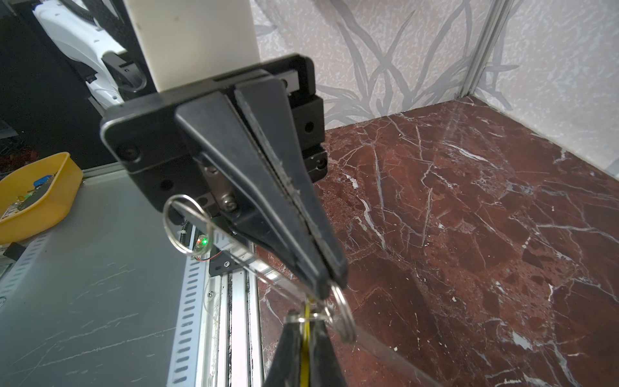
depth of the spot at pixel 244,310
Use cm. Just the number. Answer: 34.8
For this image, determine the depth of the spot at pixel 307,21. Use cm. Just the number. Answer: 52.0
If I'm looking through this camera, how far away is the spot at pixel 103,228? Use cm. Just the number. Answer: 49.6
For this image, is the camera closer to the spot at pixel 196,326 or not, when compared with the spot at pixel 199,79? Answer: no
depth from camera for the spot at pixel 199,81
Use cm. Just the number. Answer: 10.3
Any idea how far the spot at pixel 199,79 is from the spot at pixel 237,70? Use cm. Just the number. Answer: 1.8
Estimate the distance from the camera to the spot at pixel 237,70. Use cm. Just the number. Answer: 10.6
What distance separates the spot at pixel 307,21 from the spot at pixel 244,310? Use cm. Just the number. Answer: 59.5
